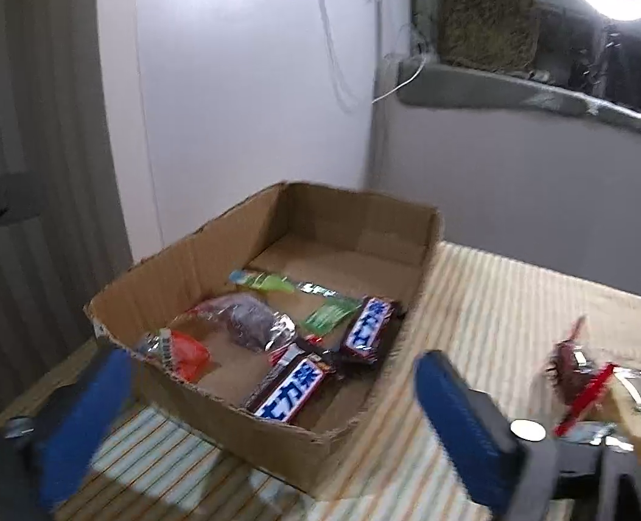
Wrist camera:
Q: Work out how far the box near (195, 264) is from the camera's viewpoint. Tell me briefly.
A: Around 0.275m.
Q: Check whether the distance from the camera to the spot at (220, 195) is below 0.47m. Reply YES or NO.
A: YES
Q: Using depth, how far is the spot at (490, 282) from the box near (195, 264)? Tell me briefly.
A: Best guess: 0.263m.
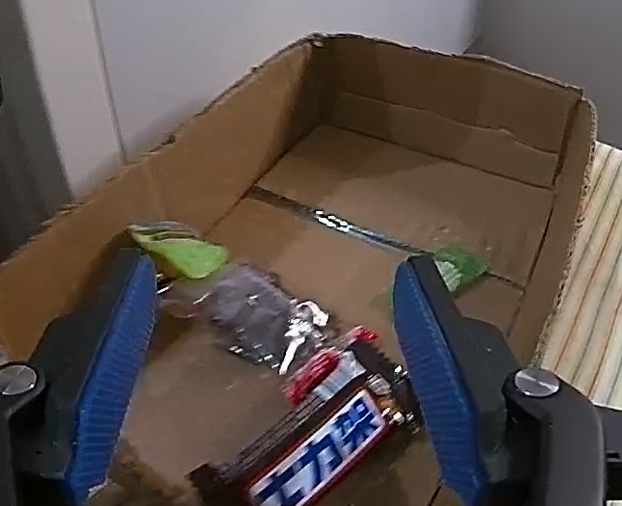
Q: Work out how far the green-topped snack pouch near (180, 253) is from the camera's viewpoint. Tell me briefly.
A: Around 0.222m.
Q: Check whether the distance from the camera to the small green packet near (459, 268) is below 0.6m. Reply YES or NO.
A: YES
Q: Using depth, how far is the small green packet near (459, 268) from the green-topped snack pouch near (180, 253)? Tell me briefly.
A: Best guess: 0.123m.
